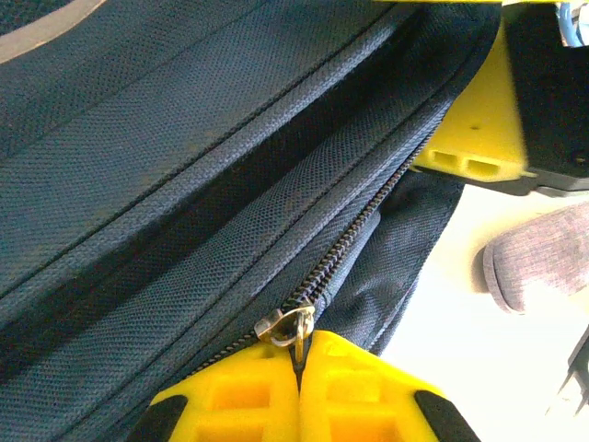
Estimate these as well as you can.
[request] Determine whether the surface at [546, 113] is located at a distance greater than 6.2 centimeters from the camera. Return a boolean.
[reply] true
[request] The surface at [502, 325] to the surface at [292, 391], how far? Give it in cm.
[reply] 28.2 centimeters
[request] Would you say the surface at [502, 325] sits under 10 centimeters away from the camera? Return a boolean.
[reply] false
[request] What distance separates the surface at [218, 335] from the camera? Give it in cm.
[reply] 7.8 centimeters
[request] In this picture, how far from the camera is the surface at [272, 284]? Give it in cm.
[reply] 8.3 centimeters
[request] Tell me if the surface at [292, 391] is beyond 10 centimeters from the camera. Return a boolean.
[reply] false
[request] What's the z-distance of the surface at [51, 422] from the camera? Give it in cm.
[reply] 6.8 centimeters
